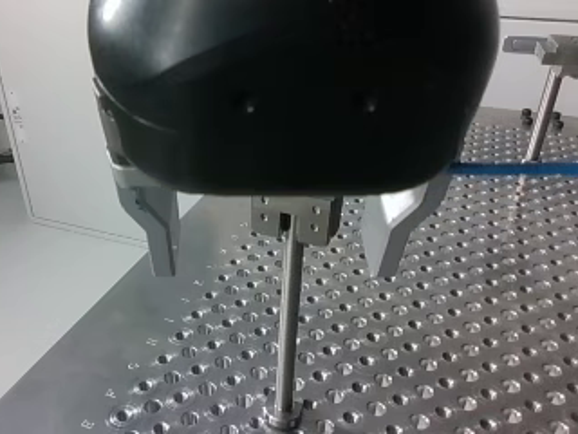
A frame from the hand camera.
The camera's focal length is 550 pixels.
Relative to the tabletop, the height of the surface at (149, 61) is 19.2 cm.
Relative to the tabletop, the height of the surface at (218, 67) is 19.2 cm.
